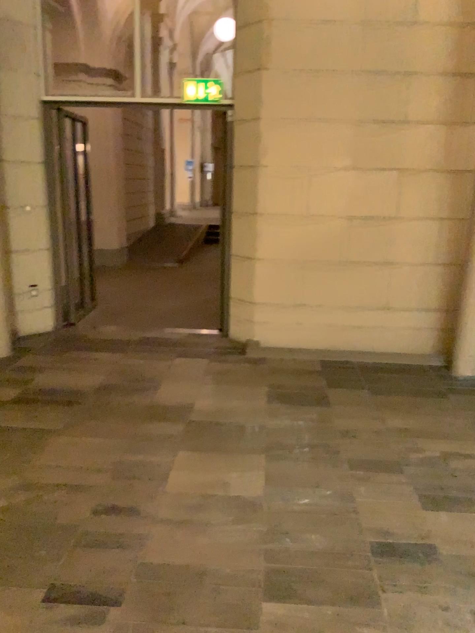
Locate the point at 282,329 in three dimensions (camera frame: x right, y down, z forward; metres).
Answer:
(0.41, 0.13, 4.93)

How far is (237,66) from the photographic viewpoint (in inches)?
179

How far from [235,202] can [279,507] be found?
3.02 m

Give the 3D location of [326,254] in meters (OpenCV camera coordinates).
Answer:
(0.79, -0.54, 4.75)

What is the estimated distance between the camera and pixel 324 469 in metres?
2.85

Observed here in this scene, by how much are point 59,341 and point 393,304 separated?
3.10 m

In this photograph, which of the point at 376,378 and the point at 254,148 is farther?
the point at 254,148

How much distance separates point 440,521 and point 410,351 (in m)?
2.52

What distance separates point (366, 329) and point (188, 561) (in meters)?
3.17

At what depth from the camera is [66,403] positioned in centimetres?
362

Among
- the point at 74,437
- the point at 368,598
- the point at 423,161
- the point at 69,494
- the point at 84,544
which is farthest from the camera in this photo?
the point at 423,161

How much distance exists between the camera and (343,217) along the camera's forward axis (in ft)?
15.3

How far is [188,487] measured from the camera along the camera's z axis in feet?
8.73

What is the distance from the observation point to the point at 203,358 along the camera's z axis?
178 inches

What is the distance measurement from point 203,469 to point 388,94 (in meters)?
3.41

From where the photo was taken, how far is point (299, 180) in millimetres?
4609

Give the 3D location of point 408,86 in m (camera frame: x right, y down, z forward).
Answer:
(1.40, -1.88, 4.37)

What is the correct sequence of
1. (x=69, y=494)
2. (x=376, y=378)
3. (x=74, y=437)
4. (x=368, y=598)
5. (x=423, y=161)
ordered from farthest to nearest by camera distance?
(x=423, y=161) → (x=376, y=378) → (x=74, y=437) → (x=69, y=494) → (x=368, y=598)

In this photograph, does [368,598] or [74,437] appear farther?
[74,437]

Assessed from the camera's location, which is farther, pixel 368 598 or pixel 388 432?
pixel 388 432

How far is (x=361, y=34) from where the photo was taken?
4297mm

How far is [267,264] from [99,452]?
244 centimetres

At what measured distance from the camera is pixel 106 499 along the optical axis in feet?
8.34
